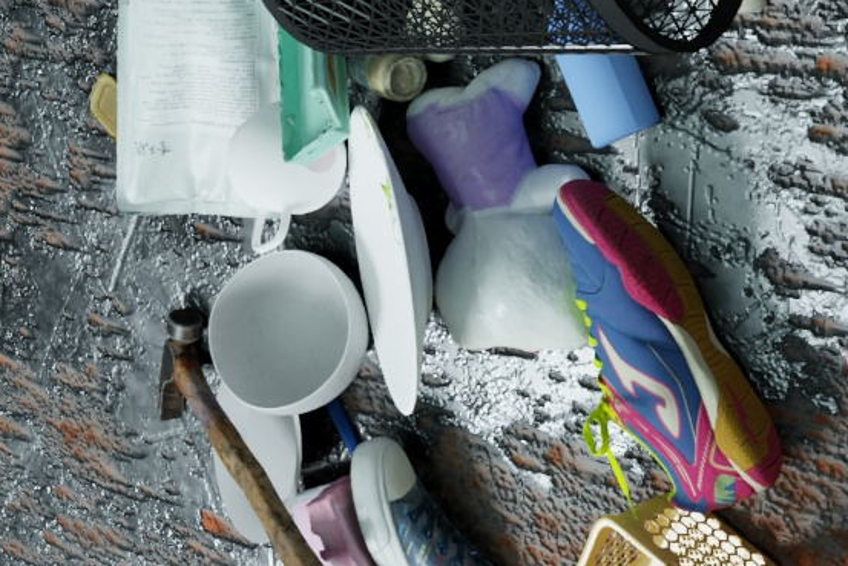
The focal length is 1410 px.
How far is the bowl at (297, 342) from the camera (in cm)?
115.9
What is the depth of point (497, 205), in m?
0.96
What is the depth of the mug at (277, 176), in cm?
110.3
